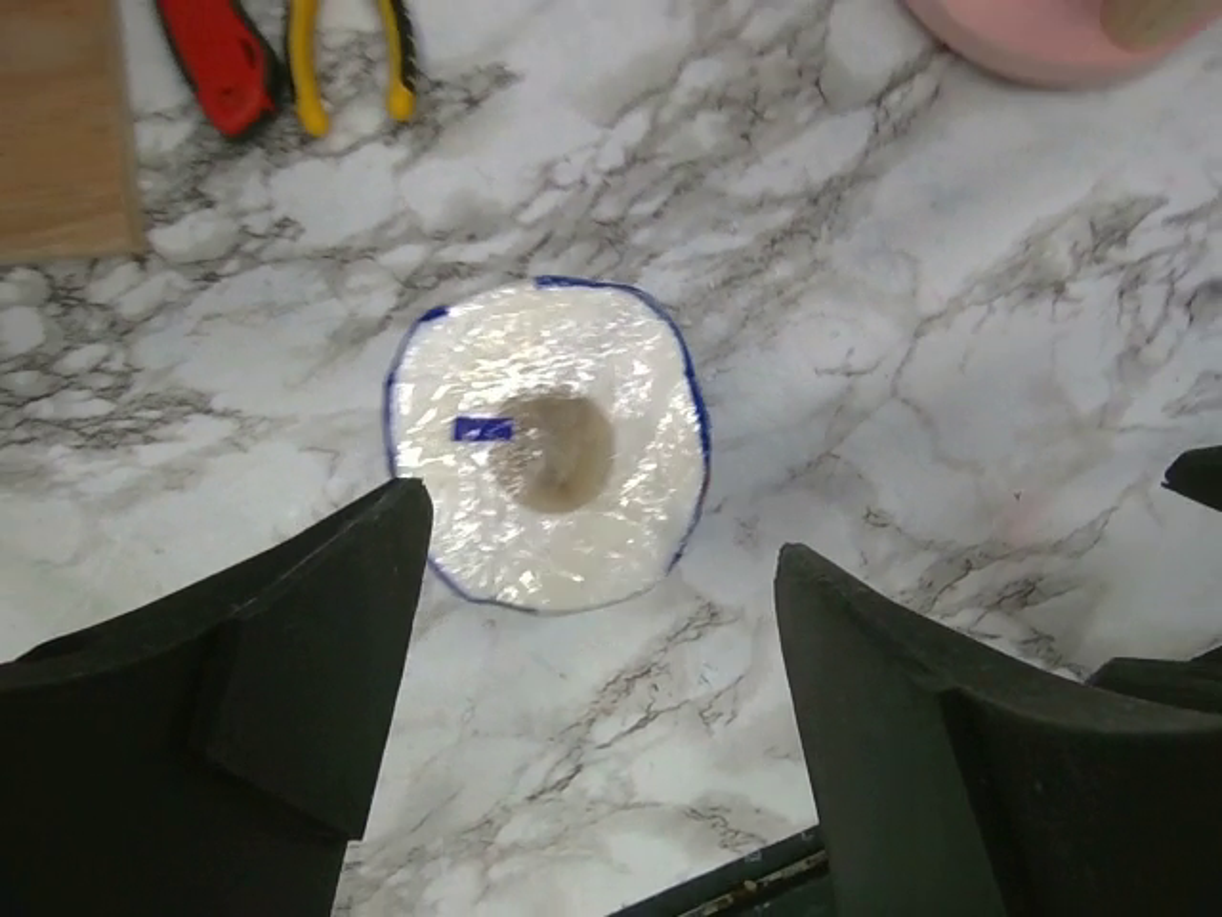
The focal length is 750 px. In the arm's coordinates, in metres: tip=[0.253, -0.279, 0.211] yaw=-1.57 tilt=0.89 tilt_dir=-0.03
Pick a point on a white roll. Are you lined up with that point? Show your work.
White roll: pixel (545, 409)
Spot straight below the gripper: (586, 531)
Gap right in the image: about -0.013 m
Gap up in the image: about 0.038 m
Image right, in the arm's axes = (cos(yaw), sin(yaw)) = (cos(-1.57), sin(-1.57)) = (0.001, -1.000)
Image up, in the arm's axes = (-sin(yaw), cos(yaw)) = (1.000, 0.001)
Move = gap right * image right + gap up * image up = -0.013 * (0.001, -1.000) + 0.038 * (1.000, 0.001) = (0.038, 0.013) m
Target = tip + move = (0.253, -0.279) + (0.038, 0.013) = (0.291, -0.266) m
Length of the move = sqrt(0.038^2 + 0.013^2) = 0.040 m
Lined up (within 0.02 m)? 0.040 >= 0.02, so no
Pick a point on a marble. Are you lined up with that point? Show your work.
Marble: pixel (940, 277)
Spot straight below the gripper: (586, 531)
Gap right in the image: about 0.165 m
Gap up in the image: about 0.109 m
Image right, in the arm's axes = (cos(yaw), sin(yaw)) = (cos(-1.57), sin(-1.57)) = (0.001, -1.000)
Image up, in the arm's axes = (-sin(yaw), cos(yaw)) = (1.000, 0.001)
Move = gap right * image right + gap up * image up = 0.165 * (0.001, -1.000) + 0.109 * (1.000, 0.001) = (0.109, -0.165) m
Target = tip + move = (0.253, -0.279) + (0.109, -0.165) = (0.362, -0.444) m
Length of the move = sqrt(0.109^2 + (-0.165)^2) = 0.198 m
Lined up (within 0.02 m)? 0.198 >= 0.02, so no
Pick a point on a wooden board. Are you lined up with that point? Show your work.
Wooden board: pixel (69, 201)
Spot straight below the gripper: (586, 531)
Gap right in the image: about -0.228 m
Gap up in the image: about 0.139 m
Image right, in the arm's axes = (cos(yaw), sin(yaw)) = (cos(-1.57), sin(-1.57)) = (0.001, -1.000)
Image up, in the arm's axes = (-sin(yaw), cos(yaw)) = (1.000, 0.001)
Move = gap right * image right + gap up * image up = -0.228 * (0.001, -1.000) + 0.139 * (1.000, 0.001) = (0.139, 0.228) m
Target = tip + move = (0.253, -0.279) + (0.139, 0.228) = (0.392, -0.051) m
Length of the move = sqrt(0.139^2 + 0.228^2) = 0.267 m
Lined up (within 0.02 m)? 0.267 >= 0.02, so no
